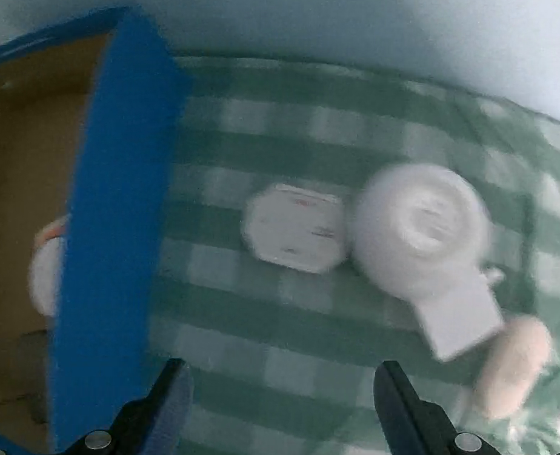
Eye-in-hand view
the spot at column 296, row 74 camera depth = 28.0 centimetres
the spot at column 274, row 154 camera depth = 27.5 centimetres
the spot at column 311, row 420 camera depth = 24.5 centimetres
